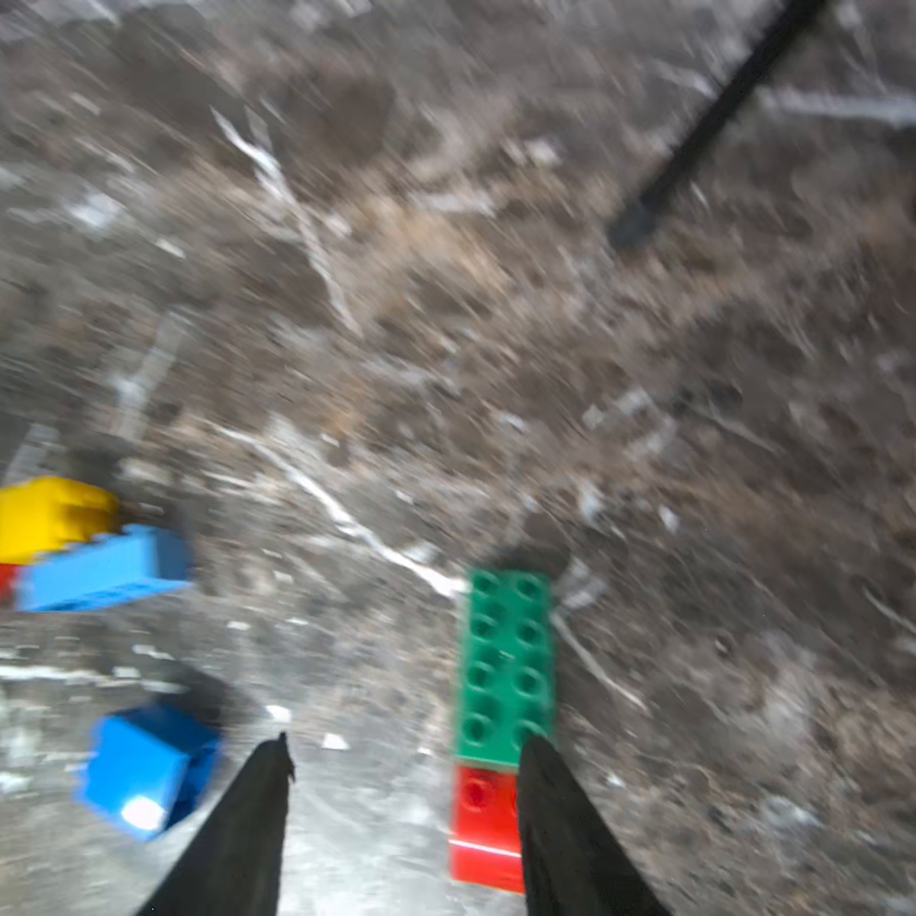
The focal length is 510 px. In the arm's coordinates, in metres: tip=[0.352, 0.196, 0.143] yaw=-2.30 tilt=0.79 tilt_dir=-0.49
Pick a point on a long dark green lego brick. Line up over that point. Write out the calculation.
Long dark green lego brick: pixel (504, 704)
Going straight down, the gripper lands at: (453, 706)
Gap right in the picture ~ 0.018 m
Gap up in the picture ~ 0.001 m
Picture right, in the arm's axes = (cos(yaw), sin(yaw)) = (cos(-2.30), sin(-2.30)) = (-0.666, -0.746)
Picture up, in the arm's axes = (-sin(yaw), cos(yaw)) = (0.746, -0.666)
Move = gap right * picture right + gap up * picture up = 0.018 * (-0.666, -0.746) + 0.001 * (0.746, -0.666) = (-0.011, -0.014) m
Goal = tip + move = (0.352, 0.196) + (-0.011, -0.014) = (0.341, 0.182) m
Length of the move = sqrt((-0.011)**2 + (-0.014)**2) = 0.018 m
Lined up to begin with (within 0.02 m)? 0.018 < 0.02, so yes
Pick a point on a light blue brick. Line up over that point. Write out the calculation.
Light blue brick: pixel (133, 564)
Going straight down, the gripper lands at: (453, 706)
Gap right in the picture ~ -0.137 m
Gap up in the picture ~ 0.048 m
Picture right, in the arm's axes = (cos(yaw), sin(yaw)) = (cos(-2.30), sin(-2.30)) = (-0.666, -0.746)
Picture up, in the arm's axes = (-sin(yaw), cos(yaw)) = (0.746, -0.666)
Move = gap right * picture right + gap up * picture up = -0.137 * (-0.666, -0.746) + 0.048 * (0.746, -0.666) = (0.127, 0.070) m
Goal = tip + move = (0.352, 0.196) + (0.127, 0.070) = (0.479, 0.266) m
Length of the move = sqrt(0.127**2 + 0.070**2) = 0.145 m
Lined up to begin with (within 0.02 m)? 0.145 >= 0.02, so no
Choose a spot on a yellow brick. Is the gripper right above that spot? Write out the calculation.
Yellow brick: pixel (37, 517)
Going straight down, the gripper lands at: (453, 706)
Gap right in the picture ~ -0.192 m
Gap up in the picture ~ 0.069 m
Picture right, in the arm's axes = (cos(yaw), sin(yaw)) = (cos(-2.30), sin(-2.30)) = (-0.666, -0.746)
Picture up, in the arm's axes = (-sin(yaw), cos(yaw)) = (0.746, -0.666)
Move = gap right * picture right + gap up * picture up = -0.192 * (-0.666, -0.746) + 0.069 * (0.746, -0.666) = (0.179, 0.097) m
Goal = tip + move = (0.352, 0.196) + (0.179, 0.097) = (0.531, 0.293) m
Length of the move = sqrt(0.179**2 + 0.097**2) = 0.204 m
Lined up (within 0.02 m)? 0.204 >= 0.02, so no
